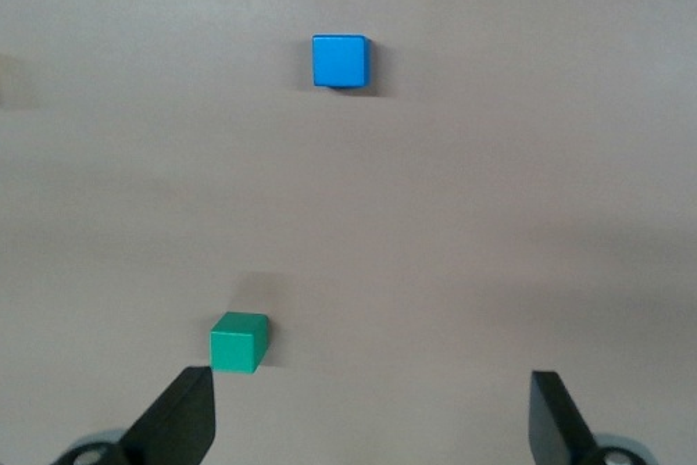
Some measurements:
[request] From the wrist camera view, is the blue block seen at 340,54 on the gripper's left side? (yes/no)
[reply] Yes
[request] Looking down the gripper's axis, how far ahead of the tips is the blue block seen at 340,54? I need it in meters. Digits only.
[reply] 0.378
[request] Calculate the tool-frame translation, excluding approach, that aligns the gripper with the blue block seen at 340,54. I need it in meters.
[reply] left 0.056 and up 0.147
